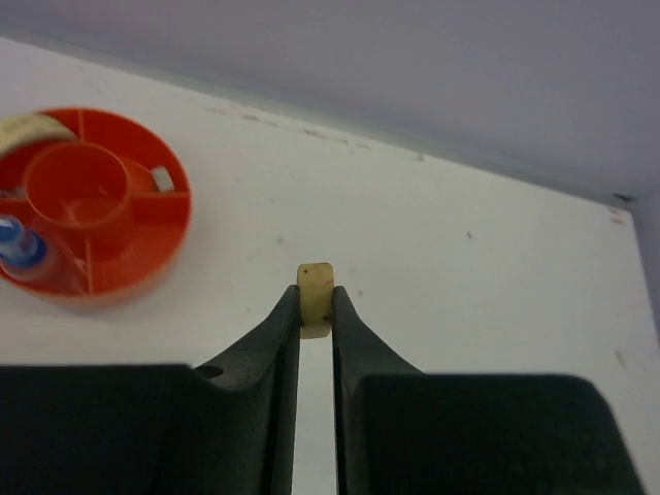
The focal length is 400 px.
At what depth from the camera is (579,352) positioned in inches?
21.15

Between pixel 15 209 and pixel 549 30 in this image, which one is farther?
pixel 549 30

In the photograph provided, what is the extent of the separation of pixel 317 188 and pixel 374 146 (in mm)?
106

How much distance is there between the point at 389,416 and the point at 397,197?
0.479m

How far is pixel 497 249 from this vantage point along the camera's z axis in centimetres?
53.7

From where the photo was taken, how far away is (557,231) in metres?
0.588

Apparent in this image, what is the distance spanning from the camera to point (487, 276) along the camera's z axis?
1.699ft

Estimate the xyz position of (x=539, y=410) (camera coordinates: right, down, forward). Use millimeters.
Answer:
(19, 15, 37)

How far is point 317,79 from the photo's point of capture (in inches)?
17.21

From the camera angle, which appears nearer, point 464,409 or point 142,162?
point 464,409

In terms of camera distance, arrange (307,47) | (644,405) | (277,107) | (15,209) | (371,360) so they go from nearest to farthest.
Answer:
(371,360) < (15,209) < (307,47) < (277,107) < (644,405)

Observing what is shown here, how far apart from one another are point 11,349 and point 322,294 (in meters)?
0.322

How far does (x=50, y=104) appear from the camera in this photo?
0.387m

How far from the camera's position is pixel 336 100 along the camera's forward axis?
467 mm

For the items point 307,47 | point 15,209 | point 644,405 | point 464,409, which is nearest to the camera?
point 464,409

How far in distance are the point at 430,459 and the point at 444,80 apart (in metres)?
0.445

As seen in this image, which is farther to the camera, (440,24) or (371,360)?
(440,24)

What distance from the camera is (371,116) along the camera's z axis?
48.9 centimetres

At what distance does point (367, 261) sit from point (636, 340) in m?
0.439

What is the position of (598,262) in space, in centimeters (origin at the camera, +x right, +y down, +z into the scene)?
(39.6, 1.8, 60.2)

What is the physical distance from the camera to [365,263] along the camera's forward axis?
46.0 centimetres

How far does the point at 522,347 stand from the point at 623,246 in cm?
28.5

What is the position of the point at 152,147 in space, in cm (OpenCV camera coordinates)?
(-14.7, -8.2, 31.8)
